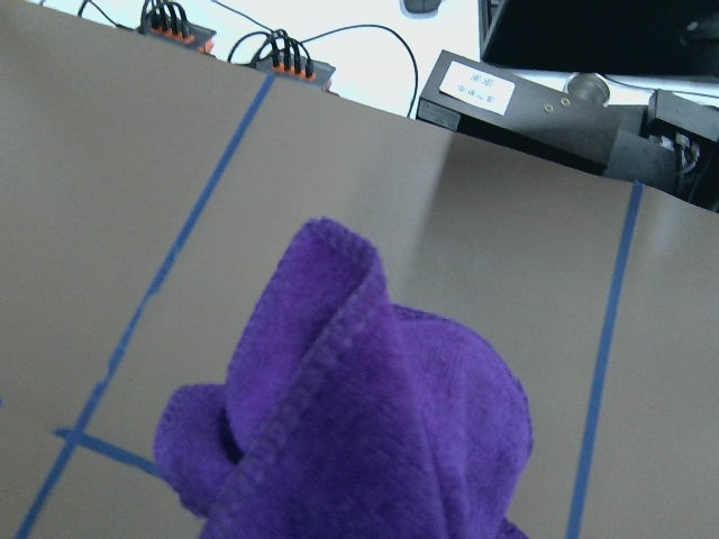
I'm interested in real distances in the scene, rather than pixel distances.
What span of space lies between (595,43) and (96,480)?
0.61 m

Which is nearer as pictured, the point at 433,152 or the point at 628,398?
the point at 628,398

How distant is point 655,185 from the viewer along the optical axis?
0.59 metres

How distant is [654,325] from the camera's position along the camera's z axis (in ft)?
1.55

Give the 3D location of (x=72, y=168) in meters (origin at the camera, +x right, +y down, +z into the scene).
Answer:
(-0.288, -0.099, 0.519)

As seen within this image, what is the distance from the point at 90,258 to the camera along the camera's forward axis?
0.48 m

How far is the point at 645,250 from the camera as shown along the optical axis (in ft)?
1.64

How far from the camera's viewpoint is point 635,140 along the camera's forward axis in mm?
604

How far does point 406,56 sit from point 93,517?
2.067ft

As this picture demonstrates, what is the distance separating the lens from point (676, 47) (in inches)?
19.88

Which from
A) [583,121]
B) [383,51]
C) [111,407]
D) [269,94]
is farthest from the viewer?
[383,51]

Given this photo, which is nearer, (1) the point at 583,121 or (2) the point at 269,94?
(2) the point at 269,94

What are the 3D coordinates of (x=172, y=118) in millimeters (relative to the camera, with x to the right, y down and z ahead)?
(-198, -157, 545)

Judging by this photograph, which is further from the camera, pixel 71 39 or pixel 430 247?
pixel 71 39

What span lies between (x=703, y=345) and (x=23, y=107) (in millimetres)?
711

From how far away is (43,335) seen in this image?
1.492ft

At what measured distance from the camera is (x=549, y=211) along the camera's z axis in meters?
0.51

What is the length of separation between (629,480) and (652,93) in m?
0.47

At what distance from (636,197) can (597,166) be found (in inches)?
3.08

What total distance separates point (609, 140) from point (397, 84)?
0.892 ft

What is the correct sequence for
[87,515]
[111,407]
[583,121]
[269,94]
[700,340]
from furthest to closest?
[583,121]
[269,94]
[700,340]
[111,407]
[87,515]

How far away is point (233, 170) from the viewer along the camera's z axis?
0.52 metres

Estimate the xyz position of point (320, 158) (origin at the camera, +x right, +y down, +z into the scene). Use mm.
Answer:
(-41, -111, 530)
